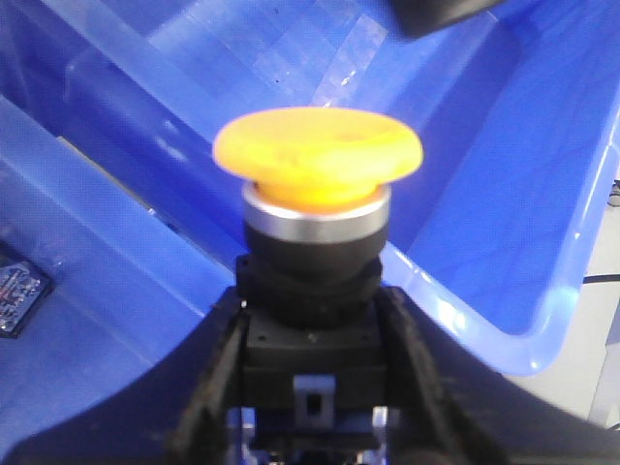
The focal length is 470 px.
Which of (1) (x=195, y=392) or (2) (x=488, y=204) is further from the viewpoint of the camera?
(2) (x=488, y=204)

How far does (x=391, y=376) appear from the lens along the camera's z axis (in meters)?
0.09

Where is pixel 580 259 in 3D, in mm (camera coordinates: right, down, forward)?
(118, 21, 210)

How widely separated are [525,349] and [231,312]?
0.13 m

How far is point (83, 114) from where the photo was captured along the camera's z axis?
0.19 meters

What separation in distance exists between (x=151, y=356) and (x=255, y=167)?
0.21 metres

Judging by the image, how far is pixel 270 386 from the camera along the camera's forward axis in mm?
97

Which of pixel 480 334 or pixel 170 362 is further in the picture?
pixel 480 334

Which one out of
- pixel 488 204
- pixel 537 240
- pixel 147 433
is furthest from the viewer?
pixel 488 204

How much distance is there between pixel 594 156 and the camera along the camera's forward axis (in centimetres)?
24.6

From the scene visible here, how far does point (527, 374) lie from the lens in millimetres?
179

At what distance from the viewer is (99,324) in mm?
265

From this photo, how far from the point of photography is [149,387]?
7.2 centimetres

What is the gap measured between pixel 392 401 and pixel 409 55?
1.298 feet

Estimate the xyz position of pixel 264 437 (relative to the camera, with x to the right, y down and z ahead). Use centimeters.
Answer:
(-1.0, 4.7, 10.0)

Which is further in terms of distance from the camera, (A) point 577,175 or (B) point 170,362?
(A) point 577,175

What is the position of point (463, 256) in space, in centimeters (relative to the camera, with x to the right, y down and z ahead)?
(9.1, 2.7, 28.3)

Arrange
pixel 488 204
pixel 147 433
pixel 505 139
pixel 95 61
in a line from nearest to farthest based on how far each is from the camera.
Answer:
pixel 147 433 → pixel 95 61 → pixel 488 204 → pixel 505 139

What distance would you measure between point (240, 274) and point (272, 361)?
0.02 meters

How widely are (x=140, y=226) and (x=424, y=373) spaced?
98 mm

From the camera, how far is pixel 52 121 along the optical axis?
0.871 feet

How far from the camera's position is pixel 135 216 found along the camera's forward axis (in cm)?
14.3
